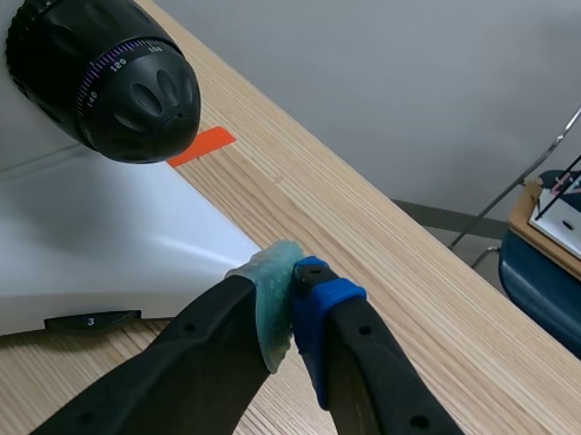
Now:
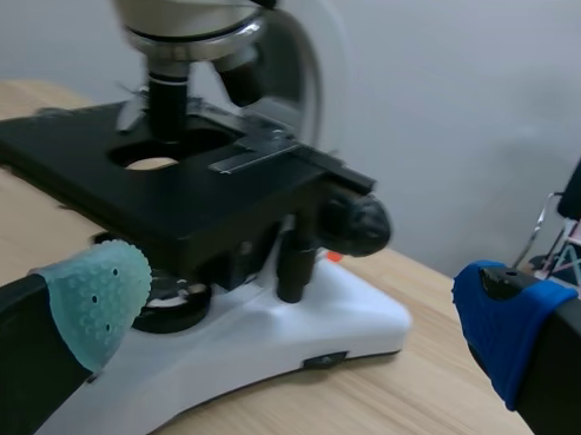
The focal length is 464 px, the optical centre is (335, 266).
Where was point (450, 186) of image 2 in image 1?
[473, 64]
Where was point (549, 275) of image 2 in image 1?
[558, 196]
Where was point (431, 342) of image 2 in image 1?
hidden
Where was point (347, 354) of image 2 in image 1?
[140, 313]
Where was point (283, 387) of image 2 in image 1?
[18, 352]
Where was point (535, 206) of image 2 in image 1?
[568, 111]
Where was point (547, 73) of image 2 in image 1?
out of view
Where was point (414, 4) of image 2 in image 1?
out of view
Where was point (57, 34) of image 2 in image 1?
out of view
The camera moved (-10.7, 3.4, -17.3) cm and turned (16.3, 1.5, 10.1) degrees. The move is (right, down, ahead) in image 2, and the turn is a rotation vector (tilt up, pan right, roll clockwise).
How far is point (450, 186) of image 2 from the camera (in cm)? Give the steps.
Match in image 1: (473, 64)
Lens distortion: small
Corrected for the turn = (473, 64) rotated by (-16.3, -1.5, -10.1) degrees = (426, 190)
Disparity in x = 426 - 450 = -24 px
Pixels from centre = 426 - 335 = 91 px
Depth = (focal length · move right - pixels from centre · move ahead) / disparity = (464 · (-10.7) - 91 · (-17.3)) / (-24) = (-4964.8 - (-1574.3)) / (-24) = -3390.5 / (-24) = 141.3 cm
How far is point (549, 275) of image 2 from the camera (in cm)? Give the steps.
Match in image 1: (558, 196)
Lens distortion: small
Corrected for the turn = (558, 196) rotated by (-16.3, -1.5, -10.1) degrees = (537, 292)
Disparity in y = 292 - 275 = 17 px
Pixels from centre = 292 - 266 = 26 px
Depth = (focal length · move down - pixels from centre · move ahead) / disparity = (464 · 3.4 - 26 · (-17.3)) / 17 = (1577.6 - (-449.8)) / 17 = 2027.4 / 17 = 119.3 cm
